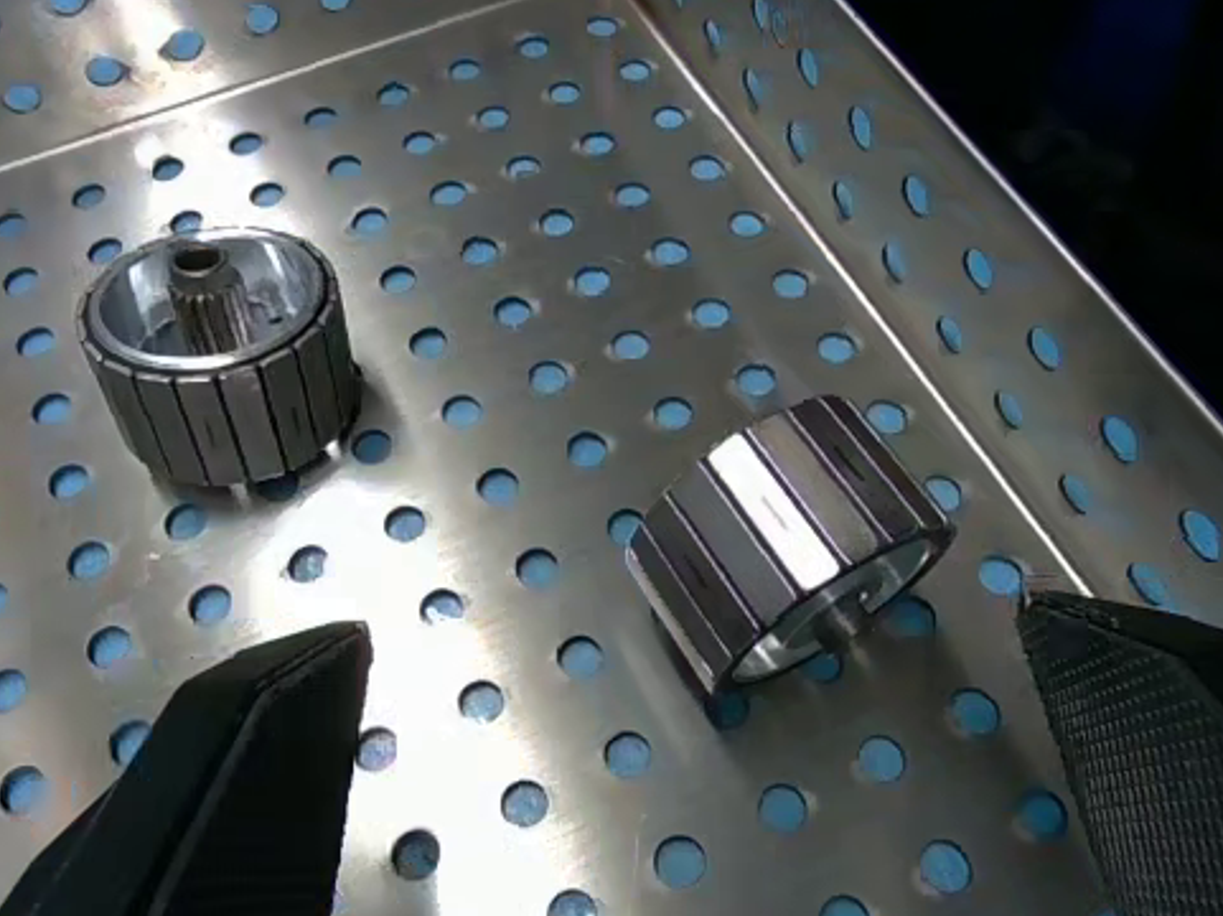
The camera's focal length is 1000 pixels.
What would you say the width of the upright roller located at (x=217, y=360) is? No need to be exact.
4cm
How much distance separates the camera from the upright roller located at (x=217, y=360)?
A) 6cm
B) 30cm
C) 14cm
C) 14cm
